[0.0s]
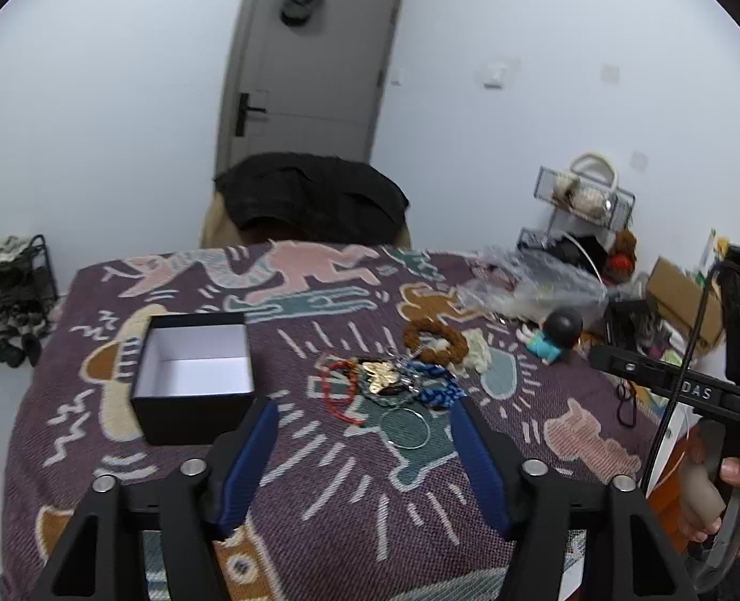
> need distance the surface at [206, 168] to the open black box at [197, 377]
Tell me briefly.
I get 153.5 cm.
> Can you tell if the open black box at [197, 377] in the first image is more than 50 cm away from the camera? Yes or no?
no
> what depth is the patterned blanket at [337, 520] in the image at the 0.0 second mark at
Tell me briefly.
Around 20.3 cm.
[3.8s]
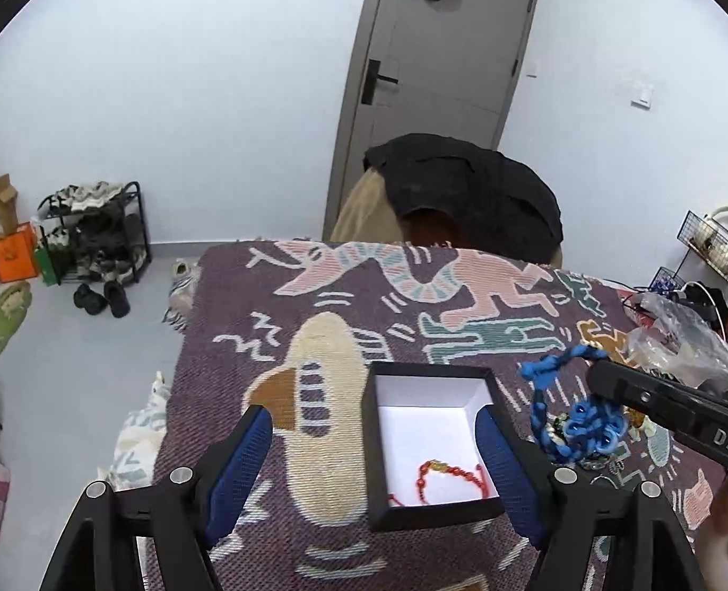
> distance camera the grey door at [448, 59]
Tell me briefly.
I'd say 128.5 cm.
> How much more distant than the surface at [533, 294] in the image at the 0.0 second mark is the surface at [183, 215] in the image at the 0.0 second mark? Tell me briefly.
It's 103.4 cm farther away.
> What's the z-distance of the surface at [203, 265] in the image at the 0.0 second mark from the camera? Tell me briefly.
That's 49.1 cm.
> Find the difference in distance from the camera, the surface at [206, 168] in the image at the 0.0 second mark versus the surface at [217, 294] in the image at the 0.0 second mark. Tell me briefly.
Around 100.6 cm deeper.
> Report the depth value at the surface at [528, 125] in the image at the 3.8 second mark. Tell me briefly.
135.2 cm.
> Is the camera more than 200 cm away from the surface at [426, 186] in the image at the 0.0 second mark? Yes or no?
no
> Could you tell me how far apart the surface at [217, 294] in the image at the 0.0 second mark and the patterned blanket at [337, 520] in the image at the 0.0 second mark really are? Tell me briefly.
approx 35.6 cm
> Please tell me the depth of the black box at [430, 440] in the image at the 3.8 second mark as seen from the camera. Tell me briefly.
Somewhere near 25.1 cm.
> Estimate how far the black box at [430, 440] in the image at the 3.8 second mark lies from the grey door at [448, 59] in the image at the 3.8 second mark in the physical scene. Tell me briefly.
Estimated: 170.9 cm.
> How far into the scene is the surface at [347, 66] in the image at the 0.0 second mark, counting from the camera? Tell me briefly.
It's about 148.4 cm away.
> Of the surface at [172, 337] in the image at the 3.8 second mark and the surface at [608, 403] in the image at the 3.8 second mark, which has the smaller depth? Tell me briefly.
Pretty sure it's the surface at [608, 403] in the image at the 3.8 second mark.
